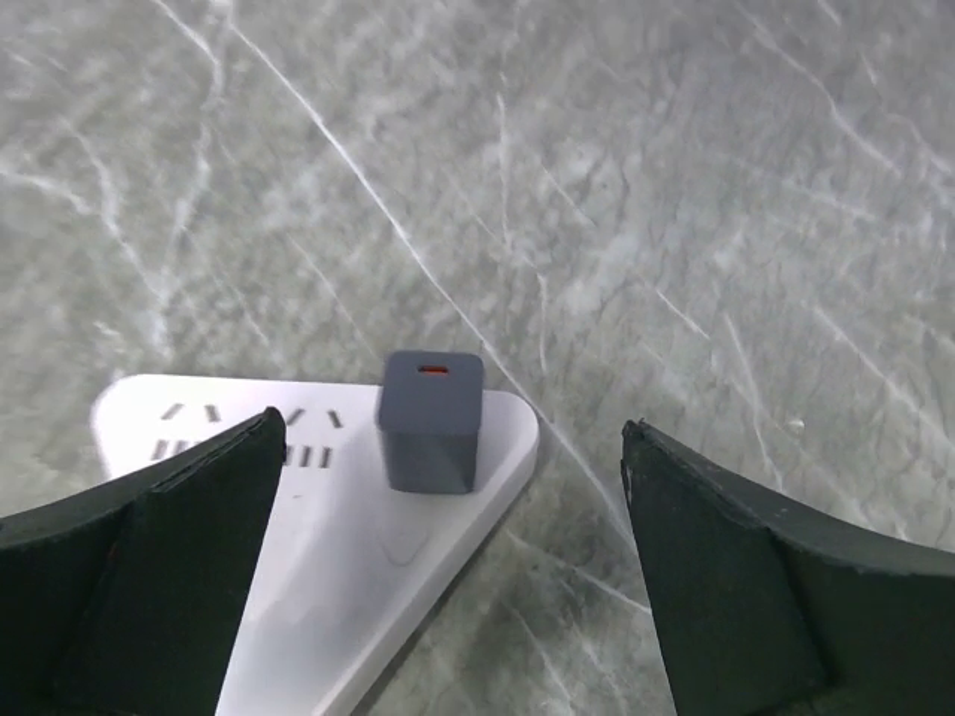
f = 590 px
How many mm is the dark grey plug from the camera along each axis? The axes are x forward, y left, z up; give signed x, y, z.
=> 157, 11, -8
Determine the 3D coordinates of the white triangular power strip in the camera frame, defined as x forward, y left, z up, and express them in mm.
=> 175, 35, -58
